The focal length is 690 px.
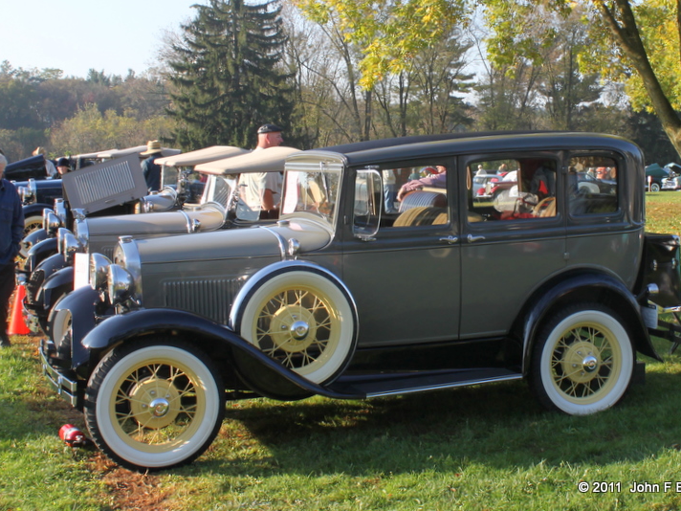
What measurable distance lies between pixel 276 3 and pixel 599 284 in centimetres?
4085

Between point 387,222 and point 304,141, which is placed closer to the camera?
point 387,222

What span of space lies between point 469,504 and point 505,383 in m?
2.43

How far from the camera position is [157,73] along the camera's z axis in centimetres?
4584

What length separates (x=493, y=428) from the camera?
451cm

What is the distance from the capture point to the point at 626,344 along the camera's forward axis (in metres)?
4.75

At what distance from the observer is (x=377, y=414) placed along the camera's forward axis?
4919mm

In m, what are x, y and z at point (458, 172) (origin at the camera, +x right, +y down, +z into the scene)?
(0.79, -0.55, 4.57)

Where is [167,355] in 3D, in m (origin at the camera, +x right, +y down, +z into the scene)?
(-0.96, 0.55, 3.82)

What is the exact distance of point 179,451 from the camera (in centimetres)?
387

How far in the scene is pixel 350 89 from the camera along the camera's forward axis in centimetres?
4253

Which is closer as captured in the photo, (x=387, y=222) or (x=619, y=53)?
(x=387, y=222)

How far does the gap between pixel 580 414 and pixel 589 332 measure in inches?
22.5

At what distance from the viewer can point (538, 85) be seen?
5256 cm

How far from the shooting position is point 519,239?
465 centimetres

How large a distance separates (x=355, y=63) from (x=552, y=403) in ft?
122

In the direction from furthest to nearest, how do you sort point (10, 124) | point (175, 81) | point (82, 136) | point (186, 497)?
point (10, 124) → point (82, 136) → point (175, 81) → point (186, 497)

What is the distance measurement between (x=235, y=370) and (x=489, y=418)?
1.83 meters

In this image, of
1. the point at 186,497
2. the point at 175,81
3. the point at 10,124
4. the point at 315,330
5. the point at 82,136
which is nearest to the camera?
the point at 186,497

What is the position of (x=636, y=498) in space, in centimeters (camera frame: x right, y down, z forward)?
(146, 120, 338)

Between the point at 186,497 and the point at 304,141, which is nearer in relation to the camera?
the point at 186,497

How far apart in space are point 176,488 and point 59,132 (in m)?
62.7

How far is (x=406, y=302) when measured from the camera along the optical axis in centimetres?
455
